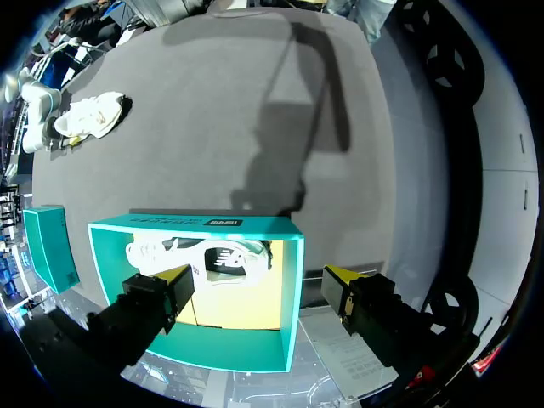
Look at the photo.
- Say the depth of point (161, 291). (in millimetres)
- roughly 64 millimetres
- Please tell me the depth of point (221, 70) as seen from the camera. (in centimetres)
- roughly 31.7 centimetres
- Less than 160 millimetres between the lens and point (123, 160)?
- no
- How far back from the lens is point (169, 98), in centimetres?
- roughly 32.0 centimetres
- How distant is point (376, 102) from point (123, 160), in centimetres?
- roughly 64.0 centimetres
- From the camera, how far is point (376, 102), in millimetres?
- roughly 332 millimetres
